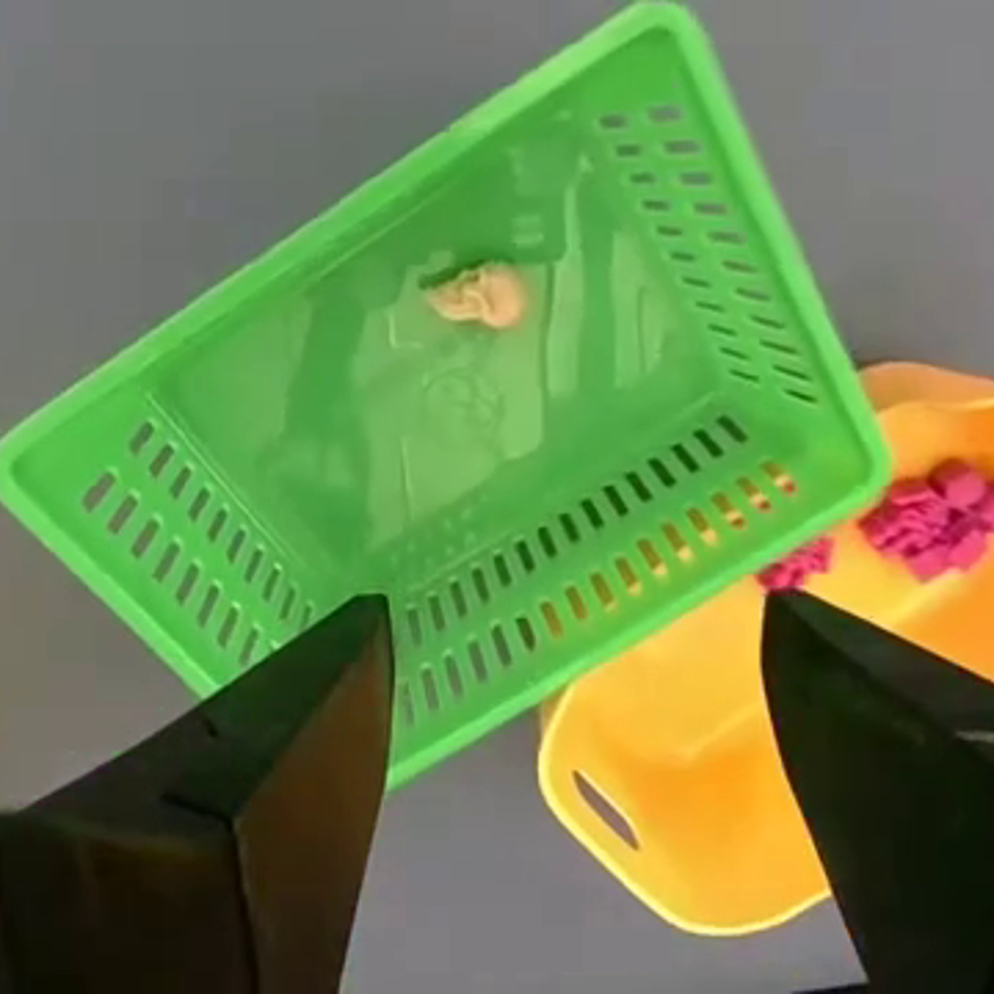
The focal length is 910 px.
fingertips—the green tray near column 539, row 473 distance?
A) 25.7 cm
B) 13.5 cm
B
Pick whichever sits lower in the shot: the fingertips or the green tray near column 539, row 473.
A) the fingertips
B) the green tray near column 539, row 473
A
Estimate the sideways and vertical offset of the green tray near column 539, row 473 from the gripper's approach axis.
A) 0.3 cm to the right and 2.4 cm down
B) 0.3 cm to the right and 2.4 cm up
A
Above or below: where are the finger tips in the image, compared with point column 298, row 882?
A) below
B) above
B
